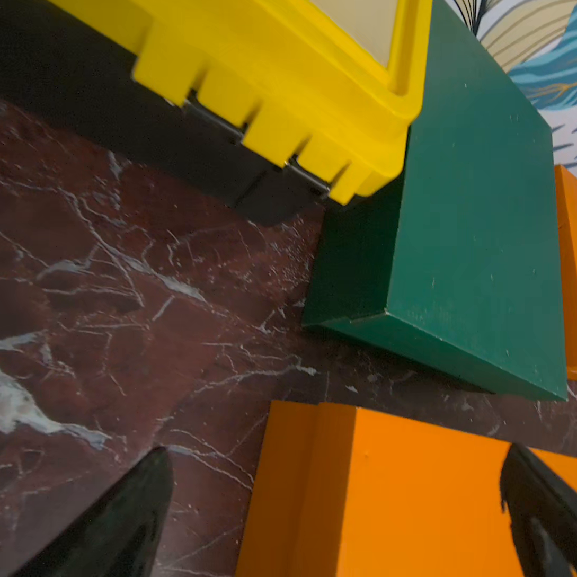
Query: Find the gripper displacement, left-right and up-down in the camera view, that aligns it with the orange box located at (378, 489).
Result: Shift 2.4 cm to the right and 11.5 cm down.
Query: Exercise: find the lateral displacement from the fingertips to the green box located at (435, 282).
Result: Roughly 7.3 cm to the right.
Query: how much further forward from fingertips to the green box located at (435, 282)
Result: I'd say 16.7 cm.
